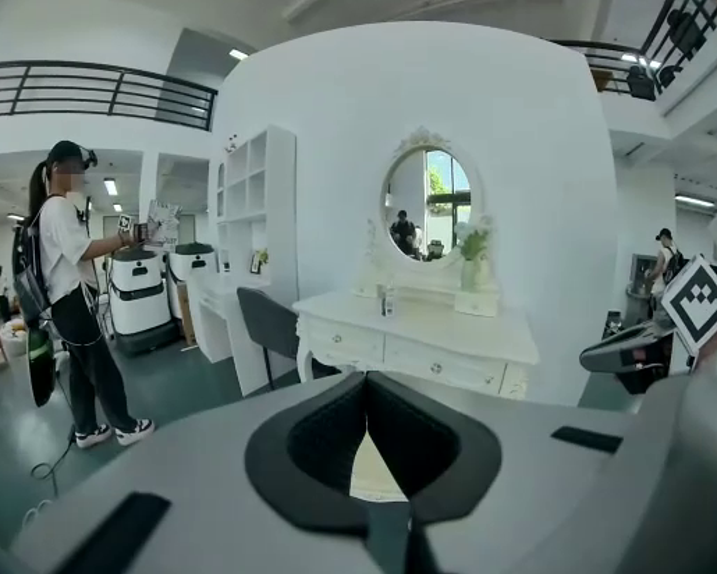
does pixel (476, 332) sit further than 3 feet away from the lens no
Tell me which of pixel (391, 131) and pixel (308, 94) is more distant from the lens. pixel (308, 94)
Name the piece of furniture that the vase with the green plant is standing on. The white dressing table
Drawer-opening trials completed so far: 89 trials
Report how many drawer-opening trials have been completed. So far, 89 trials have been completed.
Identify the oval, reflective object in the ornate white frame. It is a mirror.
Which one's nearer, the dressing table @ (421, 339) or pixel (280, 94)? the dressing table @ (421, 339)
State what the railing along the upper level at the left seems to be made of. Dark painted metal
